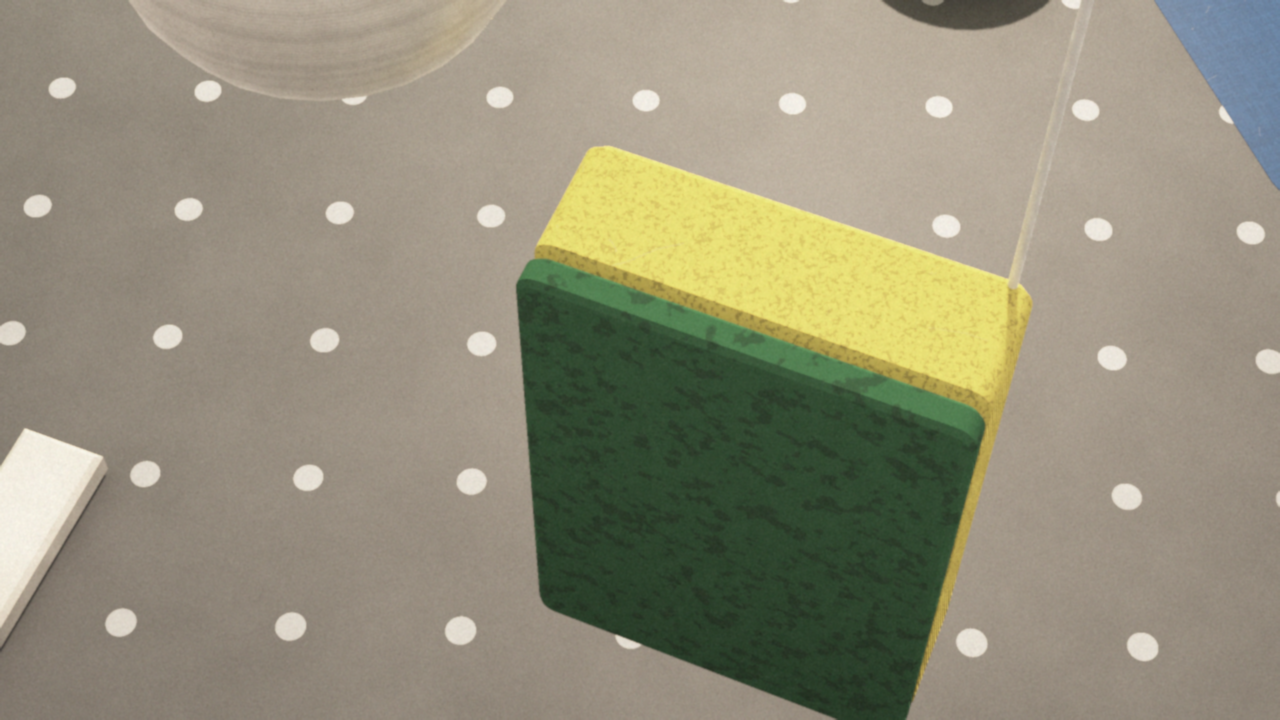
Find which of the sponge @ (x=756, y=431) and the surface at (x=17, y=552) lies farther from the camera.
Options: the sponge @ (x=756, y=431) | the surface at (x=17, y=552)
=> the surface at (x=17, y=552)
How far away does the surface at (x=873, y=608) sit from the point where this was shot?
Options: 18 centimetres | 38 centimetres | 8 centimetres
=> 38 centimetres
Check whether the distance from the camera to the surface at (x=999, y=272) exceeds 130 centimetres.
Options: Yes | No
=> No
Say which is more distant from the camera: the surface at (x=1, y=545) or the surface at (x=686, y=655).
Options: the surface at (x=1, y=545) | the surface at (x=686, y=655)
=> the surface at (x=1, y=545)
How far from the camera would you say the surface at (x=24, y=514) is?
Options: 73 centimetres | 37 centimetres | 275 centimetres | 141 centimetres
=> 73 centimetres
Compute the norm of the vector from the surface at (x=24, y=514) to the sponge @ (x=756, y=431).
Options: 31 centimetres | 44 centimetres
=> 44 centimetres
How distant is the surface at (x=1, y=545) from the surface at (x=999, y=272)?
Options: 36 centimetres | 66 centimetres | 19 centimetres | 10 centimetres
=> 36 centimetres
How far away does the surface at (x=883, y=433) sit from the point where this was shot?
Options: 7 centimetres | 33 centimetres | 11 centimetres | 19 centimetres
=> 33 centimetres
